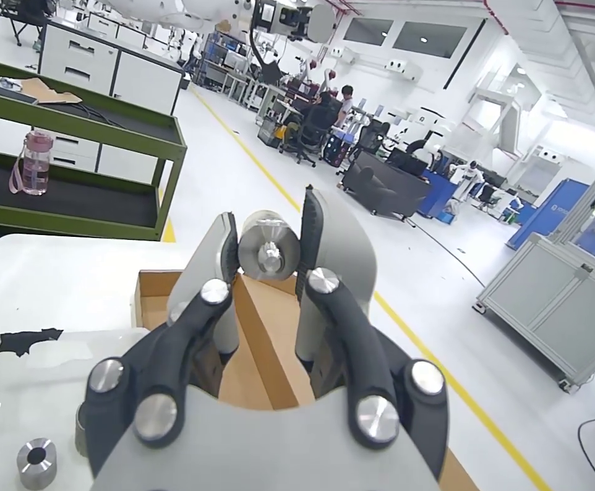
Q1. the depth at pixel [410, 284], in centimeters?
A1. 249.0 cm

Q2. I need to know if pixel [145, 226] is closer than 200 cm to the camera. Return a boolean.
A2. true

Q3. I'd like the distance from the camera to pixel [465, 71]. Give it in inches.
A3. 199.1 in

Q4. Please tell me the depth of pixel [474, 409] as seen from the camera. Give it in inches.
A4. 64.7 in

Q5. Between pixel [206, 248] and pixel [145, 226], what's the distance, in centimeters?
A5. 104.8 cm

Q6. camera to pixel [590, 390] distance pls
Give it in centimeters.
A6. 229.3 cm

